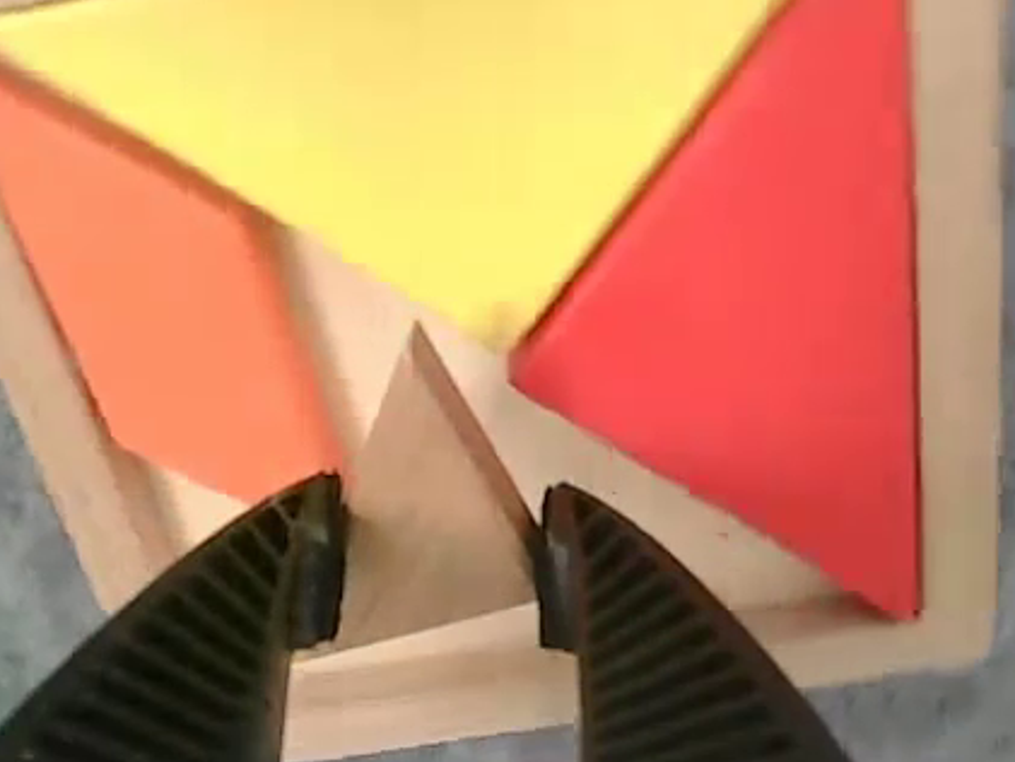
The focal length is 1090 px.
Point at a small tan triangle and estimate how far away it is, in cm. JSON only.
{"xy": [439, 514], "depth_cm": 11.9}
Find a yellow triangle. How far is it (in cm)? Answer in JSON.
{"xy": [449, 92], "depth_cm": 12.5}
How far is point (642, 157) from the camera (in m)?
0.128
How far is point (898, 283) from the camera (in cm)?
13.7
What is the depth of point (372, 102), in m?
0.125
